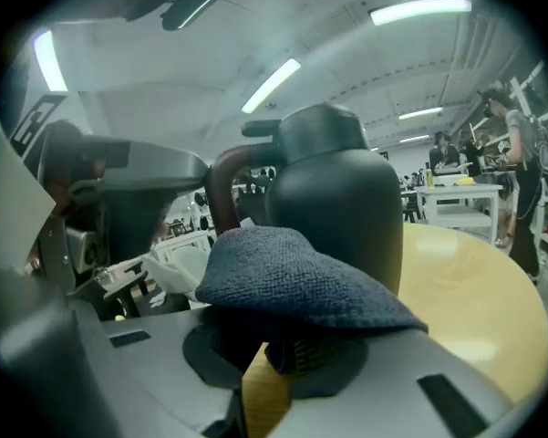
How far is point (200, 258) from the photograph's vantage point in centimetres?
64.4

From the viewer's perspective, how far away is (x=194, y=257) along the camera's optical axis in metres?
0.609

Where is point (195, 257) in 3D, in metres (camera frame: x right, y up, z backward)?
(-0.386, -0.185, -0.615)

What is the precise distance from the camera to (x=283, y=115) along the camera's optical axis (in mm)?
2942

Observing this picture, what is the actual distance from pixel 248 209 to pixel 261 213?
14.7cm

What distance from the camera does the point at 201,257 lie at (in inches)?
25.82

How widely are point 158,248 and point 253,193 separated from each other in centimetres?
111.8

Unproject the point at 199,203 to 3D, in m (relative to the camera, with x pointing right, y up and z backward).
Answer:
(-1.308, 0.273, -2.274)

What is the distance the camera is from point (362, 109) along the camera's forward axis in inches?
110.13

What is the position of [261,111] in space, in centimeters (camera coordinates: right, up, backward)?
(-29.7, 235.2, -264.2)

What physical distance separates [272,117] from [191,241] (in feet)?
10.571

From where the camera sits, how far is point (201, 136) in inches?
115.52

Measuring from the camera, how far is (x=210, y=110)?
2.186m

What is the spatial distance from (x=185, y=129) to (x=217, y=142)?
98.9 centimetres

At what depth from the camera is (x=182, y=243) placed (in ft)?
4.207

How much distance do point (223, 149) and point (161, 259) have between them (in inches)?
132.37

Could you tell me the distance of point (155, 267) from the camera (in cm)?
59.5

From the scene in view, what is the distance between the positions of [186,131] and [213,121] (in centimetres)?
77.0
